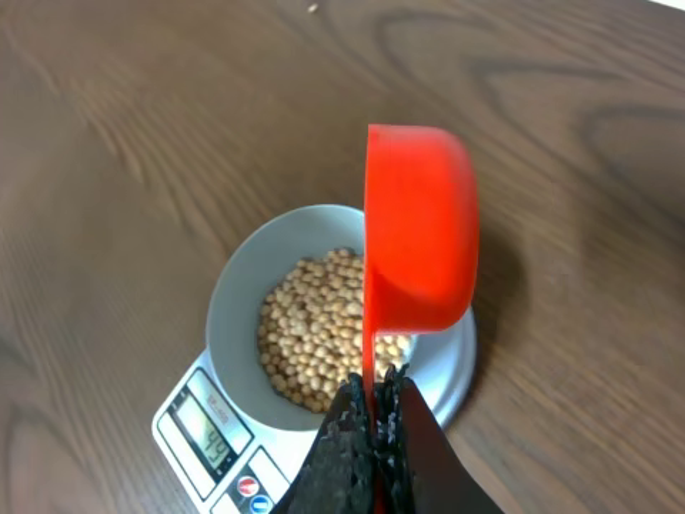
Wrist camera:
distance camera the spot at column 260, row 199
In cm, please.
about 38.8 centimeters
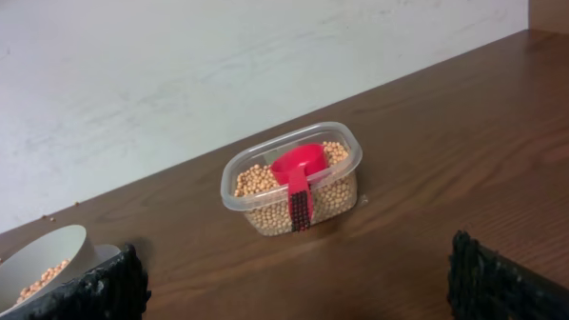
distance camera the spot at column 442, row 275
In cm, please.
about 25.0 centimeters
